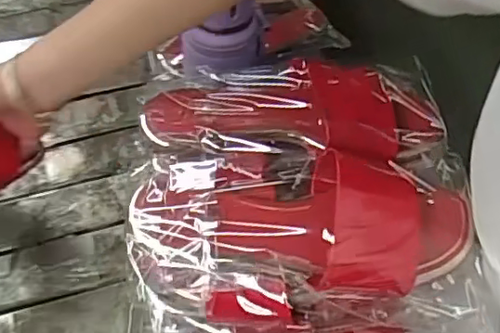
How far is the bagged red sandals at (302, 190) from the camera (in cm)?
41.9
